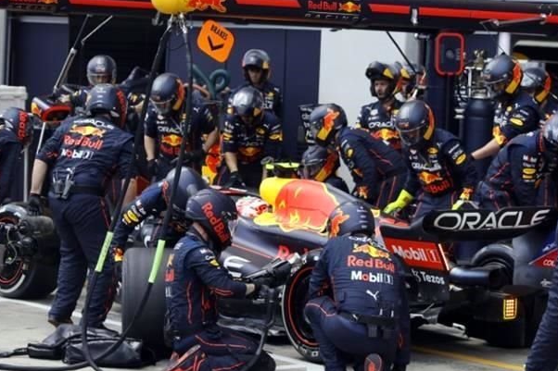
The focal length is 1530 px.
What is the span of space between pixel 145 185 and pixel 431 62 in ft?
10.4

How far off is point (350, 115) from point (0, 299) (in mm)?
6823

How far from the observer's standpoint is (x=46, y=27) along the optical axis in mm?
24526

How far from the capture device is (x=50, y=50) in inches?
963

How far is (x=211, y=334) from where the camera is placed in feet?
34.2

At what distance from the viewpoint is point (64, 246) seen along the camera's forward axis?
39.8 feet

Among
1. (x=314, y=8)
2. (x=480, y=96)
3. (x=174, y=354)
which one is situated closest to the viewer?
(x=174, y=354)

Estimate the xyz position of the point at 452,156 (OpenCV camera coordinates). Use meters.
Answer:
(1.47, -0.24, 12.94)

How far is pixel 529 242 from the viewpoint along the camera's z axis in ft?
38.0

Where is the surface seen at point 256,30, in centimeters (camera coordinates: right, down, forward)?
(-31, -213, 2113)

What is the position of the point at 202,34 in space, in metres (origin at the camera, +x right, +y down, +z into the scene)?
(-0.60, -1.18, 12.05)

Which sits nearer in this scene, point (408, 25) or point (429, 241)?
point (429, 241)

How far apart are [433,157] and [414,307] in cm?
212

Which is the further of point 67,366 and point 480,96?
point 480,96

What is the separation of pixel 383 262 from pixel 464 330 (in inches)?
110

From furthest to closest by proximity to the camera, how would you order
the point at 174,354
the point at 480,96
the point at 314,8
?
the point at 480,96
the point at 314,8
the point at 174,354

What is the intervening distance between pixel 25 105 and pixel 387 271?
12369 millimetres

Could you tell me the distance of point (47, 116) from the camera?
55.5 feet

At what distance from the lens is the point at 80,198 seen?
11894mm

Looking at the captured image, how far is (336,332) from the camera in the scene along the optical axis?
1008cm

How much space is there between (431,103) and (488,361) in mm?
3383

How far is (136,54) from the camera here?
23553 millimetres

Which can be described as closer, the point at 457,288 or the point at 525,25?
the point at 457,288
